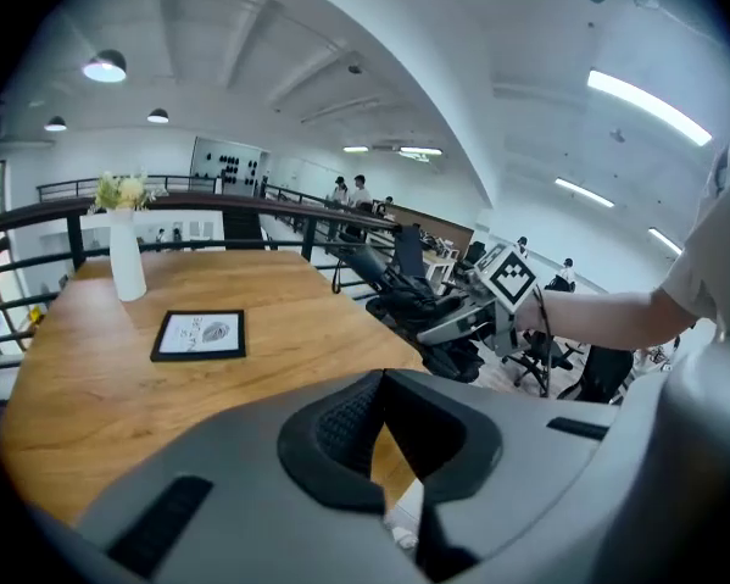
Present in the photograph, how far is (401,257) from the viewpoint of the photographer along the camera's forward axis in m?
1.553

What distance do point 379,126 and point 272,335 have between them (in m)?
5.821

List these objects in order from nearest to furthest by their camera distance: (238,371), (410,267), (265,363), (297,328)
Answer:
(238,371) < (265,363) < (297,328) < (410,267)

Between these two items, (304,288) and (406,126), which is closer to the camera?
(304,288)

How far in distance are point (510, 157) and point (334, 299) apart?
17.368 feet

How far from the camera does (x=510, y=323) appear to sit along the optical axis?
0.690 ft

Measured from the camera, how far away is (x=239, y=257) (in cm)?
72.5

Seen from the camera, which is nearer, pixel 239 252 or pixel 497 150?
pixel 239 252

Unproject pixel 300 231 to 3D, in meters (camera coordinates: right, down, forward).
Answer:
(-1.622, -1.505, 4.324)

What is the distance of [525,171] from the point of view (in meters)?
3.127

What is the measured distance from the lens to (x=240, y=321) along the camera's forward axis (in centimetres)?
42.6

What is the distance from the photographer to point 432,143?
3876 millimetres

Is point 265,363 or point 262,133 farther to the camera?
point 262,133

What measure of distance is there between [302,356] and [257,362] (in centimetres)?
10.0

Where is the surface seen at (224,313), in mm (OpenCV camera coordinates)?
(-367, 61, 421)

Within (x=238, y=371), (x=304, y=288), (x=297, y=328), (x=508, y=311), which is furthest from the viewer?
(x=304, y=288)

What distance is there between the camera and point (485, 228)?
4381 millimetres

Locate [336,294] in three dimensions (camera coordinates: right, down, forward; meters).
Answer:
(-0.108, 0.010, 0.707)

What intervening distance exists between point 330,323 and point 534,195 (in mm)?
5777

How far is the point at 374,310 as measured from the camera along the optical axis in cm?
160.5

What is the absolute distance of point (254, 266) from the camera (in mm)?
702

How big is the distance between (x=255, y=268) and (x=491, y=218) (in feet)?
18.348

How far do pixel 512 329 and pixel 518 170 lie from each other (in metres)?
5.765
